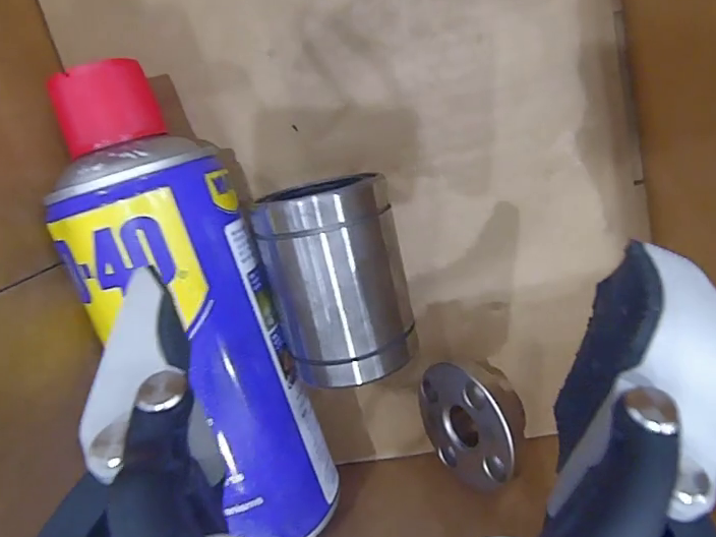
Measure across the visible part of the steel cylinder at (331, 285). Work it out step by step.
Real size ~ 4.6 cm
Endpoints: (274, 297), (402, 271)
Size in pixels = sqrt((402 - 274)**2 + (297 - 271)**2) = 131 px
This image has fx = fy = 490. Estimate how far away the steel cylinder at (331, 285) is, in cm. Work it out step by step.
Depth = focal length * real size / size in pixels = 490 * 4.6 / 131 = 17.2 cm
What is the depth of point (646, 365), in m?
0.082
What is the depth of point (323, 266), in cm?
16.1
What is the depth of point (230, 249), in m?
0.172
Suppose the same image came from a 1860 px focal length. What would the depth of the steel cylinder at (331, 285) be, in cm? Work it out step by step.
Depth = focal length * real size / size in pixels = 1860 * 4.6 / 131 = 65.3 cm
